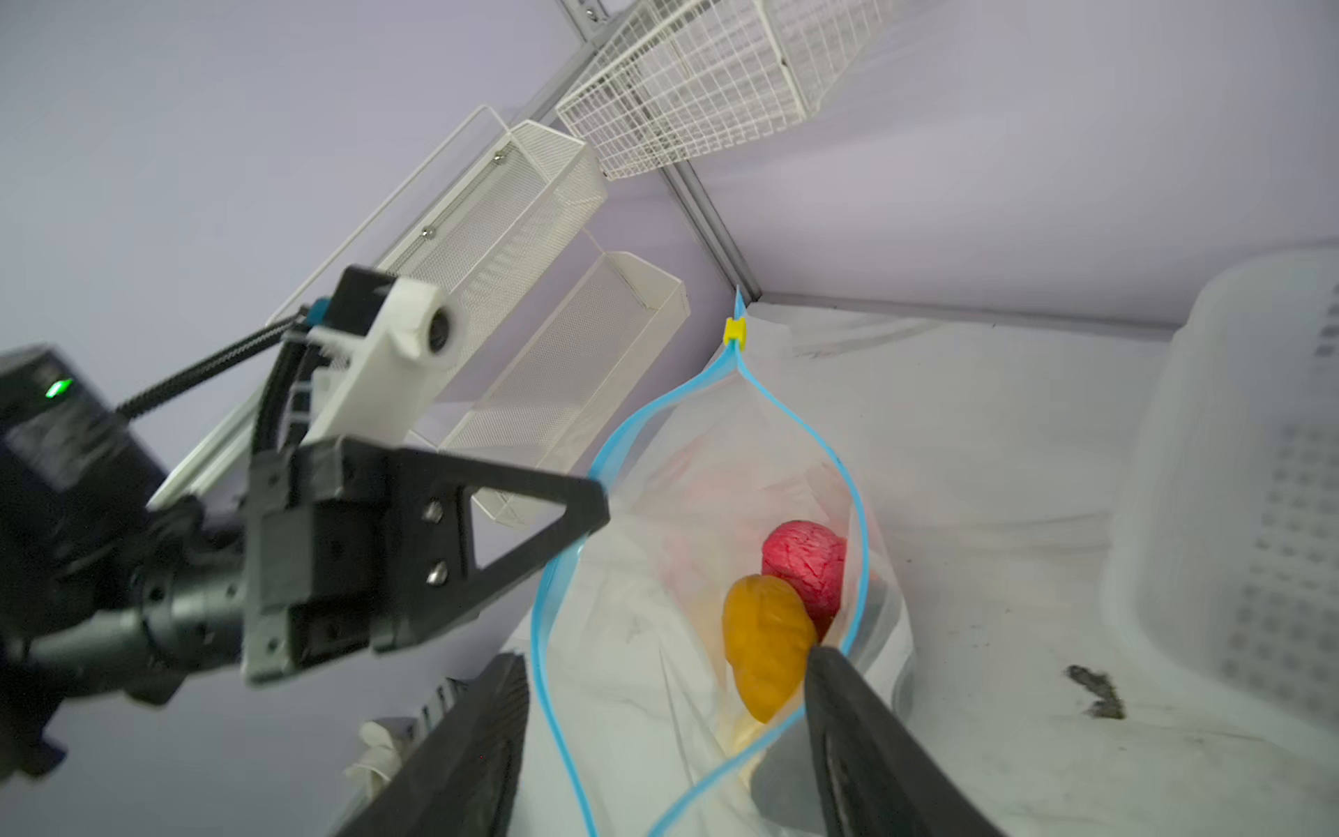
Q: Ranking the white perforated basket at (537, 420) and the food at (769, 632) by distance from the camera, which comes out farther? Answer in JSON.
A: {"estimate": "white perforated basket"}
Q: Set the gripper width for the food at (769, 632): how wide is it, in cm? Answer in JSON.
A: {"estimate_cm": 6.2}
